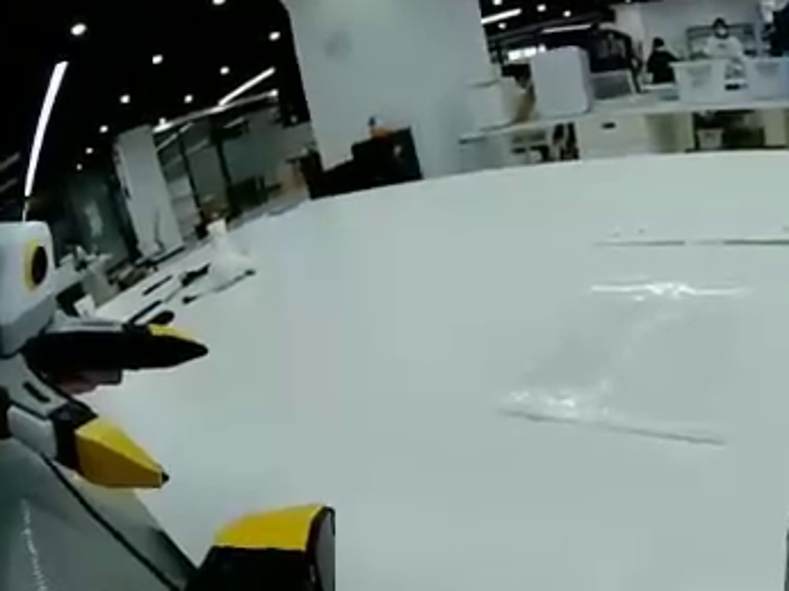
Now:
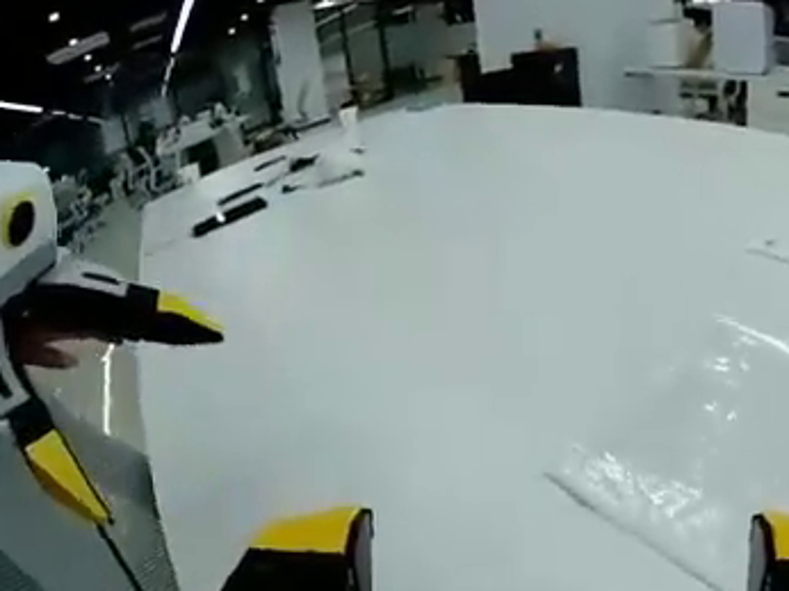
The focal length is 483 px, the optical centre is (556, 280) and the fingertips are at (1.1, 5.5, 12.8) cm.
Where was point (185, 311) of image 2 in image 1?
[175, 333]
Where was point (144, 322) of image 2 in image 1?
[141, 352]
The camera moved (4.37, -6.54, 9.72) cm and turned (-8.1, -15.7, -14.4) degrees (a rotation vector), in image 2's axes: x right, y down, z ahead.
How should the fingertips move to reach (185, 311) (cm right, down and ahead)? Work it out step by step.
Match in image 1: (175, 333)
Lens distortion: large, but it has little effect on this depth
With the camera's turn undone = (175, 333) rotated by (8.1, 15.7, 14.4) degrees = (360, 195)
Disparity in x = 360 − 185 = 175 px
Pixels from centre = 360 − 556 = -196 px
Depth = (focal length × move right − pixels from centre × move ahead) ÷ disparity = (483 × 4.37 − (-196) × 9.72) ÷ 175 = (2110.71 − (-1905.12)) ÷ 175 = 4015.83 ÷ 175 = 22.9 cm
Right of the camera ≈ -22.5 cm
Down from the camera ≈ 1.9 cm
Offset = (right, down, depth) − fingertips = (-22.5, 1.9, 22.9) − (1.1, 5.5, 12.8) = (-23.6, -3.6, 10.1) cm
Between the fingers? no
